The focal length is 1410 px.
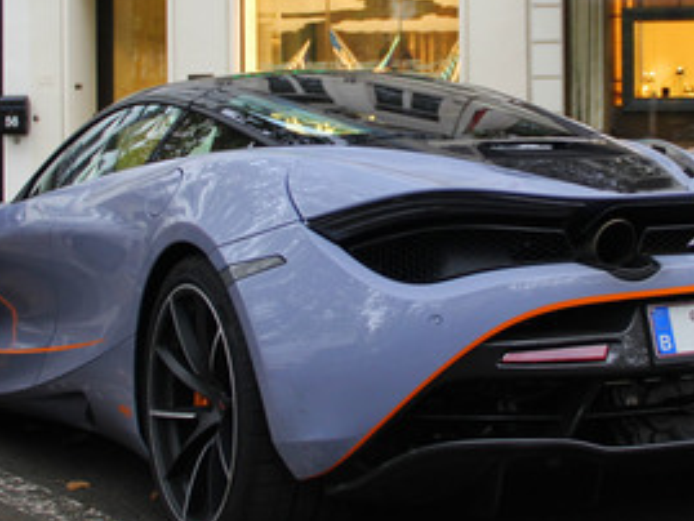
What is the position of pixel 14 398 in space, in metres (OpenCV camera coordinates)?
(-1.04, 0.43, 4.60)

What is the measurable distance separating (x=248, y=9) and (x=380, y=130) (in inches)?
481

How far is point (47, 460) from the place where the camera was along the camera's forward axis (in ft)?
15.6

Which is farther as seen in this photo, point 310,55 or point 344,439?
point 310,55

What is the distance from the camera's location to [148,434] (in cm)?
365

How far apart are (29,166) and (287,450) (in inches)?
533

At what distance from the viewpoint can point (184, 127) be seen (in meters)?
4.03

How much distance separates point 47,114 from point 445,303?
1382 centimetres

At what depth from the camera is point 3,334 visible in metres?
4.71

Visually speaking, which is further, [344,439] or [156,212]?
[156,212]

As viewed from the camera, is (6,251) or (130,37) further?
(130,37)

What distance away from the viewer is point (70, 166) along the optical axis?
471cm

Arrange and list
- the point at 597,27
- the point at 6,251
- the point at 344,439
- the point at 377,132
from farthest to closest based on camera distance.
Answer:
1. the point at 597,27
2. the point at 6,251
3. the point at 377,132
4. the point at 344,439

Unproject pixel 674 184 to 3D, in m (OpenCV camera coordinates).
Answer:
(0.75, -0.17, 3.17)

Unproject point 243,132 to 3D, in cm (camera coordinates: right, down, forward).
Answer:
(-27, -34, 371)

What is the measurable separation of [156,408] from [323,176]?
828 mm

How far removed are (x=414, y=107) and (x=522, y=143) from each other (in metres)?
0.42

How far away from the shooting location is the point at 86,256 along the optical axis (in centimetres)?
406

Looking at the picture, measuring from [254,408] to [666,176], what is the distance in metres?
1.09

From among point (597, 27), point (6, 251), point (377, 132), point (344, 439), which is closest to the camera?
point (344, 439)

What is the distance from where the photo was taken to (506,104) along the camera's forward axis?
415cm

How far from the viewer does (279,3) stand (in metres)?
15.5

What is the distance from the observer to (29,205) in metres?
4.67
